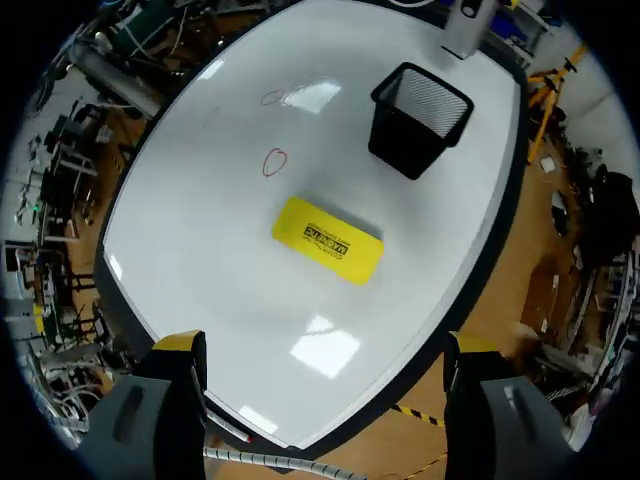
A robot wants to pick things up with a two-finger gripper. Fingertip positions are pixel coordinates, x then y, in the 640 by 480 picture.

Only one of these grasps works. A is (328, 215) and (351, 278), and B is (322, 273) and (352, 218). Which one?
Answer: B

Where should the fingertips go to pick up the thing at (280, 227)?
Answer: [[312, 268], [343, 212]]

